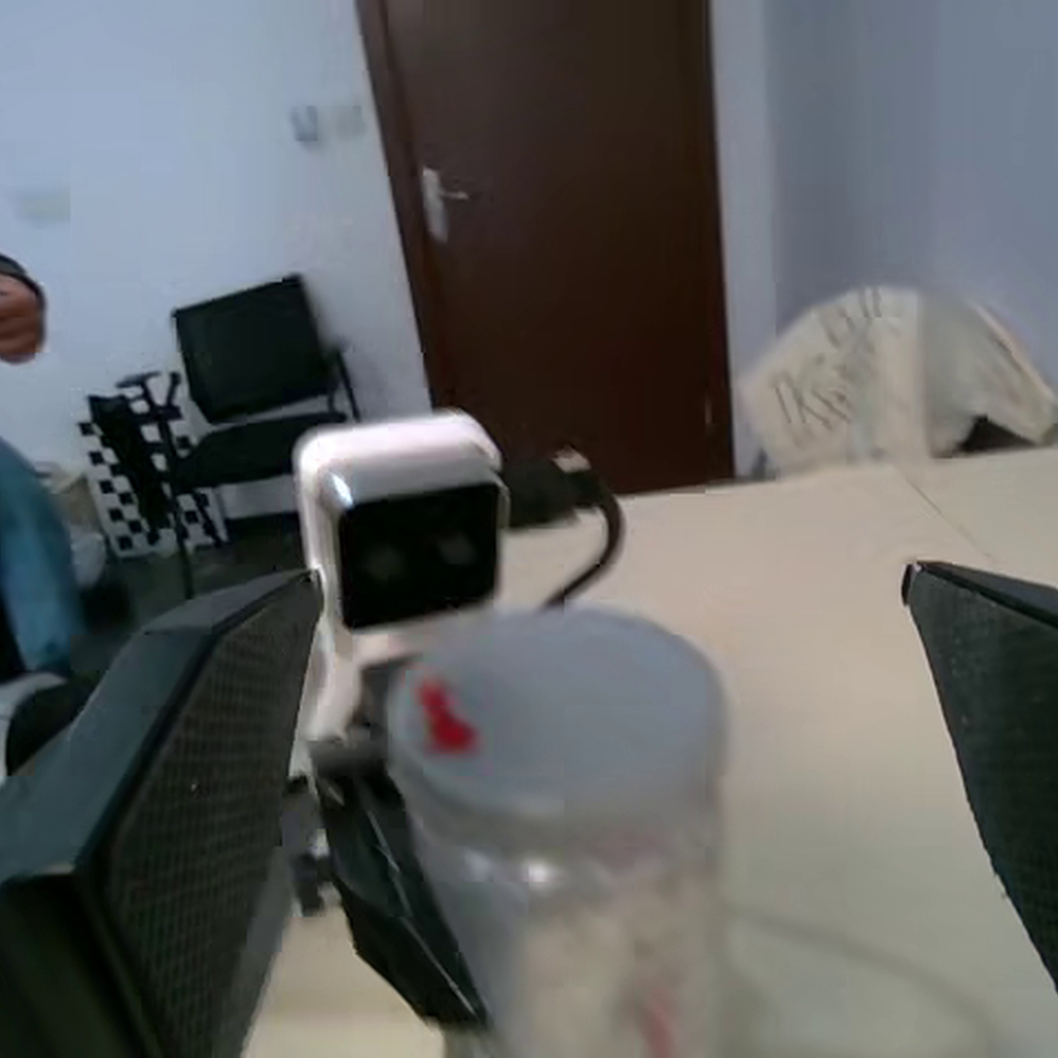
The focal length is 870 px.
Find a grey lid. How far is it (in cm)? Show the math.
Location: (512, 761)
Edges: (388, 736), (721, 706)
Apparent size = √((721 − 388)² + (736 − 706)²) = 334 px
Actual size ≈ 5.3 cm
Distance = focal length × actual size / apparent size = 870 × 5.3 / 334 = 13.8 cm
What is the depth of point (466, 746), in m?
0.131
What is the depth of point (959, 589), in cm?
9.1
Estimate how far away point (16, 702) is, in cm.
31.7
